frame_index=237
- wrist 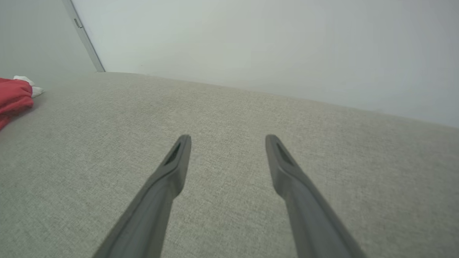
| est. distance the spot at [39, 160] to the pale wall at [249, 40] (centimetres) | 46.4 |
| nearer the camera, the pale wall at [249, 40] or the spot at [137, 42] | pale wall at [249, 40] |
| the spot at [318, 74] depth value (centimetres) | 44.0 |
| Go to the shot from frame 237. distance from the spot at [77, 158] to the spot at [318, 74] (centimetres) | 48.4 |
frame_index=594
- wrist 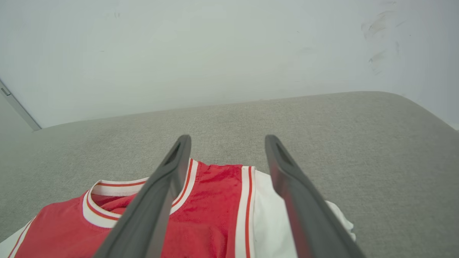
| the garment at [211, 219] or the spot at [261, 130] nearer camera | garment at [211, 219] |
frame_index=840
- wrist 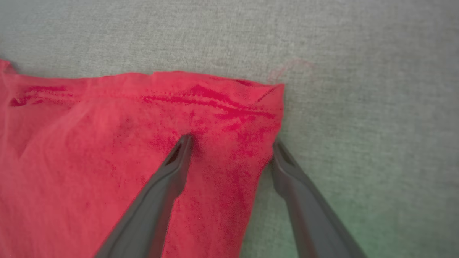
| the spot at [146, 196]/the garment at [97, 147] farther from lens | garment at [97, 147] |
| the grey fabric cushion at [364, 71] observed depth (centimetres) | 10.1 |
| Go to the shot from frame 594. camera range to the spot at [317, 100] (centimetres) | 42.4 |
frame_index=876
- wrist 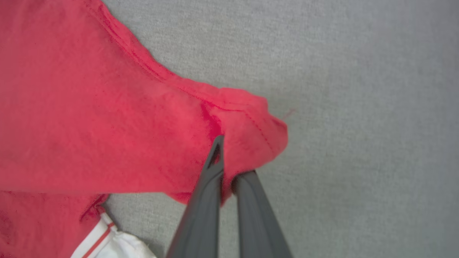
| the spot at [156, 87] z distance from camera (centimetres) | 16.9 |
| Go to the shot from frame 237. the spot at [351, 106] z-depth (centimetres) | 44.7 |
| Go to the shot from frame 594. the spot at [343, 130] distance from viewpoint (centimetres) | 32.2 |
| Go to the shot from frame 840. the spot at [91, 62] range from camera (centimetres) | 14.0 |
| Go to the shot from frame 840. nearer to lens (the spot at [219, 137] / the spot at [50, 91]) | spot at [219, 137] |
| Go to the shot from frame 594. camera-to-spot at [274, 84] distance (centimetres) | 61.5 |
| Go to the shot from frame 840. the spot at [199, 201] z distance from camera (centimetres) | 10.0 |
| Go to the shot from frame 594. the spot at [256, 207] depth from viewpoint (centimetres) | 21.6 |
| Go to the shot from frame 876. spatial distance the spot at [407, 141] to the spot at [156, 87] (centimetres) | 24.2 |
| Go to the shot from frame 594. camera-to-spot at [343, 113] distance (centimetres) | 36.7 |
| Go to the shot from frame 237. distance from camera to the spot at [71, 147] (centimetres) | 23.7 |
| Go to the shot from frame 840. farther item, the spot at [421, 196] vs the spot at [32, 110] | spot at [32, 110] |
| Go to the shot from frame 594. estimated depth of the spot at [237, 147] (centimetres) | 31.7 |
